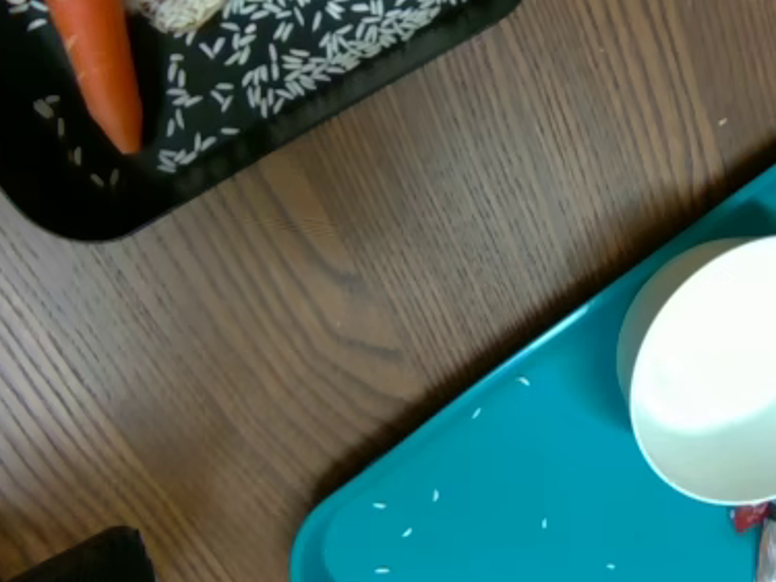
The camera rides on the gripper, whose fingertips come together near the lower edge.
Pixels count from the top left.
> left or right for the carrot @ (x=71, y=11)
Relative to my fingers, the carrot @ (x=71, y=11) is on my left.
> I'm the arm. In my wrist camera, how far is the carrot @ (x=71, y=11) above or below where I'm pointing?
To bring the jaws onto the carrot @ (x=71, y=11) vertically in the wrist view, the gripper should travel 2.7 inches up.
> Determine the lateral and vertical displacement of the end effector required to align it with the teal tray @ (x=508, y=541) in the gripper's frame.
In the gripper's frame, pointing the fingers straight at the teal tray @ (x=508, y=541) calls for a shift of 0.7 inches to the right and 6.6 inches down.
